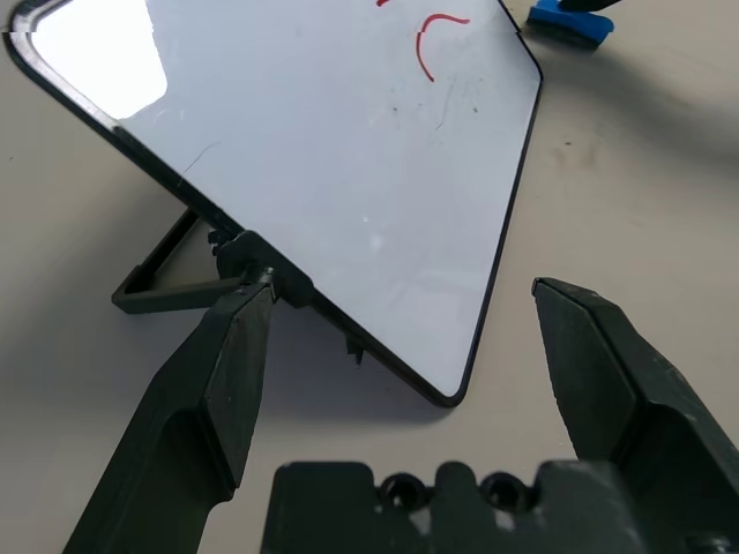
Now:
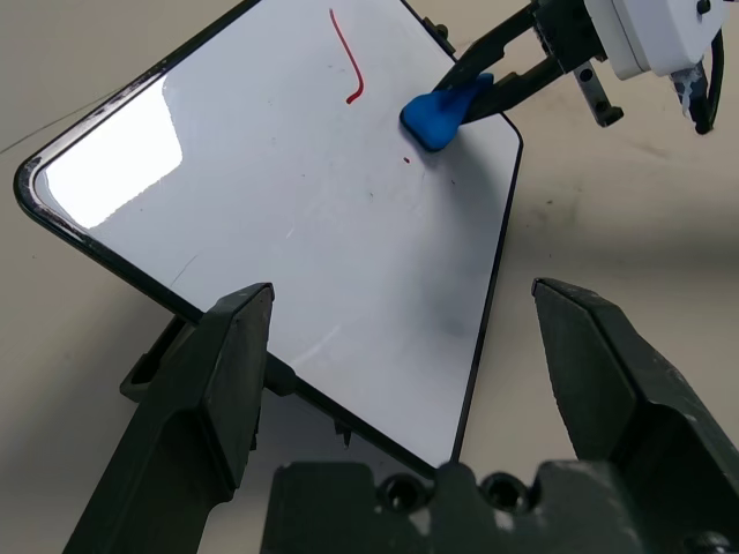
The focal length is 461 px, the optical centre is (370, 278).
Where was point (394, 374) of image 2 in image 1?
[409, 297]
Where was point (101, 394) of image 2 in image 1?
[93, 300]
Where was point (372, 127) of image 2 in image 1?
[398, 36]
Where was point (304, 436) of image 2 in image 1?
[309, 356]
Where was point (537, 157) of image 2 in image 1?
[558, 96]
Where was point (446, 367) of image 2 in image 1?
[459, 296]
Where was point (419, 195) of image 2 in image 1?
[442, 117]
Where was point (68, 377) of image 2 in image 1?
[58, 281]
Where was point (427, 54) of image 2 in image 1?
out of view
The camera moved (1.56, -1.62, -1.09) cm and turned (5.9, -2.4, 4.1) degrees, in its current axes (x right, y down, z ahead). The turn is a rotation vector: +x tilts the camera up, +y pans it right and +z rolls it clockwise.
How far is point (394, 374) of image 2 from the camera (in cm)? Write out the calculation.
In image 1: (409, 297)
Lens distortion: small
With the camera's turn undone = (409, 297) rotated by (-5.9, 2.4, -4.1) degrees = (432, 341)
Shift in x = 432 − 394 = 38 px
Pixels from centre = 432 − 370 = 62 px
Depth = (focal length × move right − pixels from centre × move ahead) / shift = (461 × 1.56 − 62 × (-1.09)) / 38 = (719.16 − (-67.58)) / 38 = 786.74 / 38 = 20.7 cm
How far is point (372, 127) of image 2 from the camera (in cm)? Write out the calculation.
In image 1: (398, 36)
Lens distortion: small
With the camera's turn undone = (398, 36) rotated by (-5.9, 2.4, -4.1) degrees = (401, 91)
Shift in y = 91 − 127 = -36 px
Pixels from centre = 91 − 278 = -187 px
Depth = (focal length × move down − pixels from centre × move ahead) / shift = (461 × (-1.62) − (-187) × (-1.09)) / (-36) = (-746.82 − 203.83) / (-36) = -950.65 / (-36) = 26.4 cm
